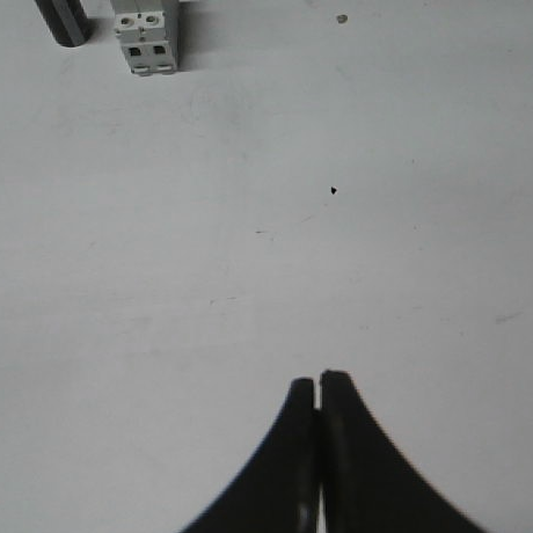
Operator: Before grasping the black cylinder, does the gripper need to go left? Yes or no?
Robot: Yes.
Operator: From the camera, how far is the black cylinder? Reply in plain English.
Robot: Seen from the camera, the black cylinder lies at a depth of 16.8 in.
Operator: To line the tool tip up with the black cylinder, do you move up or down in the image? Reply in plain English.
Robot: In my own camera frame, to point at the black cylinder I have to go up.
